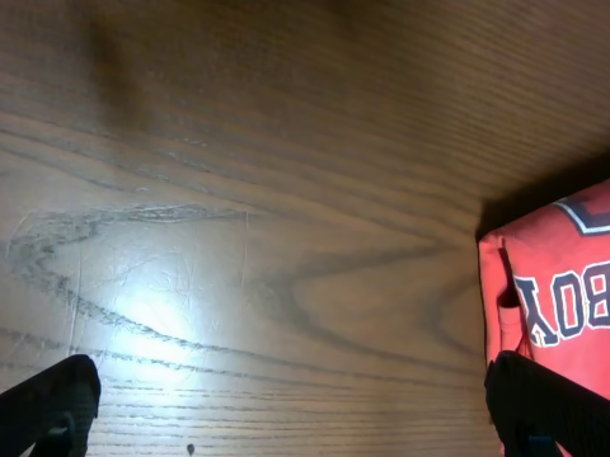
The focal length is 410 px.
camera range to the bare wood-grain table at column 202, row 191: 18.4 centimeters.
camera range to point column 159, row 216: 18.2 centimeters.
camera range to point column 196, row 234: 18.9 centimeters.
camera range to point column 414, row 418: 27.1 centimeters.
